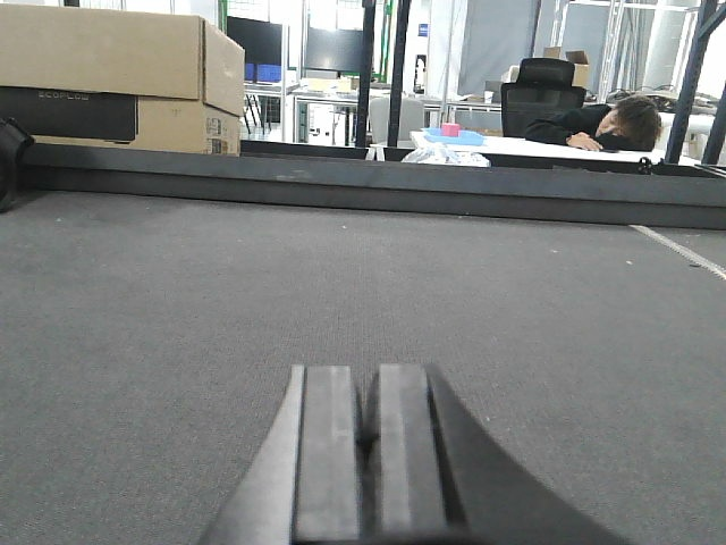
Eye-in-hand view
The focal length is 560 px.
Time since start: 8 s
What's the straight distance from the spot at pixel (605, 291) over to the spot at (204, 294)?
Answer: 44cm
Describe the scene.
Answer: A gripper is above a wide, empty dark grey surface in what looks like an office or lab. Beyond its raised edge are cardboard boxes, desks, monitors and a black office chair. A person in dark clothing is resting their head on a white table.
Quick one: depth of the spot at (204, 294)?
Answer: 57cm
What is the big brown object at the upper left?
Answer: It is a cardboard box.
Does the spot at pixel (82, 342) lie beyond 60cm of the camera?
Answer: No
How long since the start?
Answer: It has been 8 seconds since the start.
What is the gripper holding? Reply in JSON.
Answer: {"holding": null}
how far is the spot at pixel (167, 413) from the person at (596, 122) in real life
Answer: 231cm
